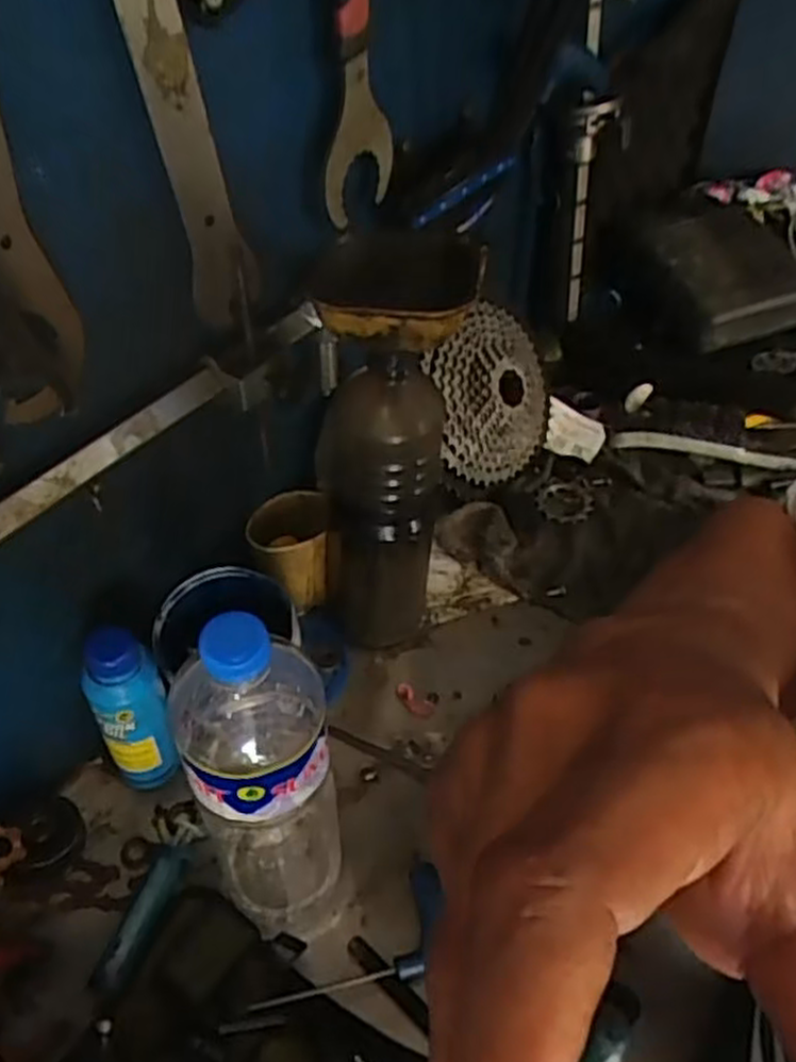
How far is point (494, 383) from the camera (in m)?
0.74
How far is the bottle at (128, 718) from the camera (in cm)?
55.6
